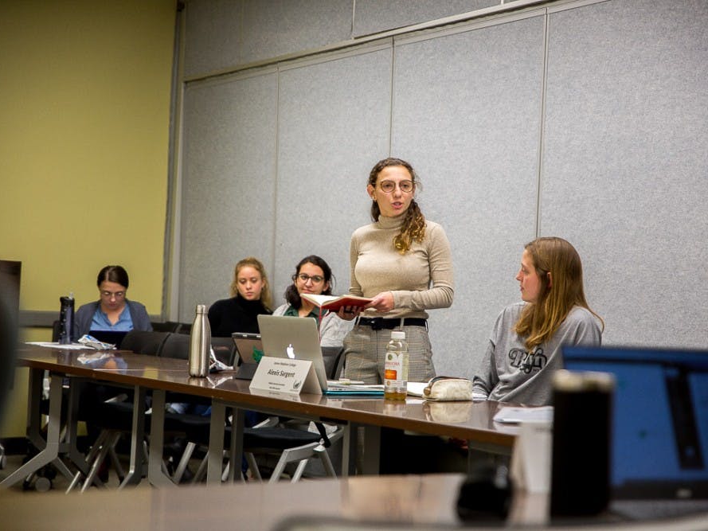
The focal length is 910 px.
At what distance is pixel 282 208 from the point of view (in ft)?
23.1

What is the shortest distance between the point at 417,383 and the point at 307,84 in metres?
4.11

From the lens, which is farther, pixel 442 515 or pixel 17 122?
pixel 17 122

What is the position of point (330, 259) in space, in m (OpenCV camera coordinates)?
(-0.17, -0.04, 6.58)

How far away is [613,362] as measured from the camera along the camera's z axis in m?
1.30

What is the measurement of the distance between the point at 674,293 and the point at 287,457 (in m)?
2.18

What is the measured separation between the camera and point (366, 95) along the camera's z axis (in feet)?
20.9

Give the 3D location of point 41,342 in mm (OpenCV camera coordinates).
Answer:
(-2013, 498, 5912)

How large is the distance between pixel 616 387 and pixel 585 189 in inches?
152

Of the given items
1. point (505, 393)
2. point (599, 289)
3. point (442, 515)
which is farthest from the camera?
point (599, 289)

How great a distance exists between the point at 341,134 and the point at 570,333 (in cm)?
376

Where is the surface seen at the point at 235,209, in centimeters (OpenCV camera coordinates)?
(-97, -46, 750)

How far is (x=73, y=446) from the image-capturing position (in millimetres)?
4885

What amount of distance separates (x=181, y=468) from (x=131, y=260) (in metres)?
3.43

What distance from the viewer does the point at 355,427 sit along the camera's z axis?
296cm

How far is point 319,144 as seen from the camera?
22.1 ft

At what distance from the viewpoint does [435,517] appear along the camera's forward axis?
46.0 inches

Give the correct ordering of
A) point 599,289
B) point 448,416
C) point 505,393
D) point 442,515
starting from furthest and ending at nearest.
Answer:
point 599,289 > point 505,393 > point 448,416 > point 442,515

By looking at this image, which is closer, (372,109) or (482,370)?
(482,370)

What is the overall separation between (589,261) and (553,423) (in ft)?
13.3

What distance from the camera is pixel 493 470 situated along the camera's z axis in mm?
1160

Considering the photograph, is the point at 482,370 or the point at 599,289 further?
the point at 599,289

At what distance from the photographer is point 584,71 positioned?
16.5 ft
